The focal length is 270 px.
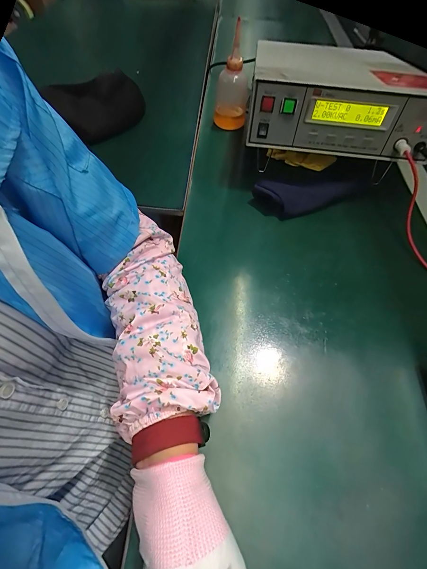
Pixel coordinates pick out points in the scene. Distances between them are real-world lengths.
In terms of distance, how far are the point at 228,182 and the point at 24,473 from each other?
474 millimetres

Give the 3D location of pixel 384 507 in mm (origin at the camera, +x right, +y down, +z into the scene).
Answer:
(155, 202, 245)

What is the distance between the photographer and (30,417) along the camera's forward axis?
23.4 cm

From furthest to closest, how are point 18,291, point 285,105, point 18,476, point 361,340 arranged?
point 285,105 → point 361,340 → point 18,476 → point 18,291

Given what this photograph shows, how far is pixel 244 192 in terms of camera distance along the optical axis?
0.467 m

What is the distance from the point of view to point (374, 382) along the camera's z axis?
0.306 meters

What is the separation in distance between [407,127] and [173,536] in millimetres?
524

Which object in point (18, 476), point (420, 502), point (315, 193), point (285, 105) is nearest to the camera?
point (18, 476)

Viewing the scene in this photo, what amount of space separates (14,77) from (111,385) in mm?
316

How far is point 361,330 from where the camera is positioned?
336 mm

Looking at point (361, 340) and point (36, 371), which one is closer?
point (36, 371)

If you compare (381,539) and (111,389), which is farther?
(111,389)

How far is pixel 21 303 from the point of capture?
0.607ft

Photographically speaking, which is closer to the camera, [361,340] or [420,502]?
[420,502]

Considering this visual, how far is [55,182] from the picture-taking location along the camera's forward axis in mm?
214

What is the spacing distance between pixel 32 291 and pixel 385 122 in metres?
0.476

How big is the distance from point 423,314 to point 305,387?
0.196 metres

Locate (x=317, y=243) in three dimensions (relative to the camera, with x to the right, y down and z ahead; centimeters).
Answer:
(17.9, -7.1, 46.3)

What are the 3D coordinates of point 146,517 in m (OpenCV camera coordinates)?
(-0.046, 0.159, 0.184)

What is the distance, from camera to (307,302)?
1.165 ft

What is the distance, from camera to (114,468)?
0.359m

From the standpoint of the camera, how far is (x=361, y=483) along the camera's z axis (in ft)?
0.837

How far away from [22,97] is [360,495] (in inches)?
16.84
